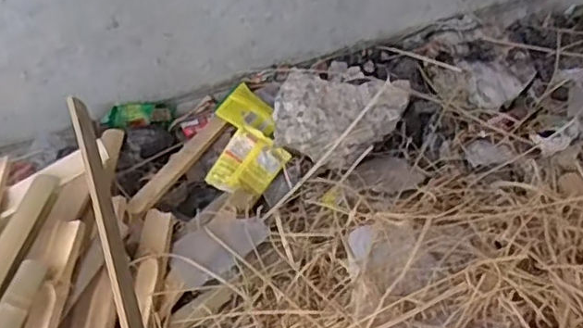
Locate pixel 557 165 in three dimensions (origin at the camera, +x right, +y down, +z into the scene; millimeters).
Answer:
(427, 2, 1028)

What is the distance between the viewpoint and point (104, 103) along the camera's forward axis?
113.0 cm

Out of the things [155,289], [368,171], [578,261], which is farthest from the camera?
[368,171]

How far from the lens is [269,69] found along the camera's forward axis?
1191 mm

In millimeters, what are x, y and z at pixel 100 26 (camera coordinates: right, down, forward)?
(-303, -218, 1052)

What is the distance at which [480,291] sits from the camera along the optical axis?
0.737 m

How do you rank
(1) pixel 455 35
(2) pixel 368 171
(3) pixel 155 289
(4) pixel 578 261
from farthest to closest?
(1) pixel 455 35, (2) pixel 368 171, (3) pixel 155 289, (4) pixel 578 261

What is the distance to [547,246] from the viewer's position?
783 millimetres

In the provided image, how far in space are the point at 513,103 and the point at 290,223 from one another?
46.9 cm

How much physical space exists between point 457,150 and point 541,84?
23.9 cm

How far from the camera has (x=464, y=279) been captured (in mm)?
762

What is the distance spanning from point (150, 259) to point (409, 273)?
0.358 m

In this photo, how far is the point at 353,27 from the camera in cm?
119.8

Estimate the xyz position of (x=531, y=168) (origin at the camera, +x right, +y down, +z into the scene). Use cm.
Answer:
(37.7, 0.6, 100.8)

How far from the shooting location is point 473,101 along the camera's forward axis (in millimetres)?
1107

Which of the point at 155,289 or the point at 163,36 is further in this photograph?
the point at 163,36

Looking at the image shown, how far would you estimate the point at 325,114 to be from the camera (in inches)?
41.25

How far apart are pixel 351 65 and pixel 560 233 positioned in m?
0.534

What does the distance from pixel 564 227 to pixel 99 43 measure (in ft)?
2.480

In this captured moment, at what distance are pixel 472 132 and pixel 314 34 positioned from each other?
335mm

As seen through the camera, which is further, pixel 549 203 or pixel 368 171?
pixel 368 171

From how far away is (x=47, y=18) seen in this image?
1.022 meters

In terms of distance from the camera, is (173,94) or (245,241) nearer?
(245,241)
